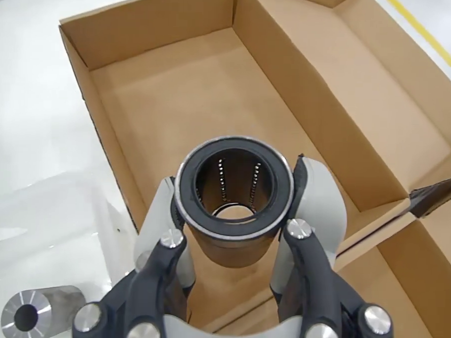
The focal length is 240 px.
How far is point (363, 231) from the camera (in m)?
0.184
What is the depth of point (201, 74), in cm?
30.2
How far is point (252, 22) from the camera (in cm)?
29.3
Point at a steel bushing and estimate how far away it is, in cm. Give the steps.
Position in the image: (30, 315)
Opposite edges: (32, 289), (52, 336)
Size in pixels = sqrt((52 - 32)^2 + (336 - 289)^2) = 51 px
True size ≈ 3.7 cm
Depth = focal length * true size / size in pixels = 240 * 3.7 / 51 = 17.4 cm
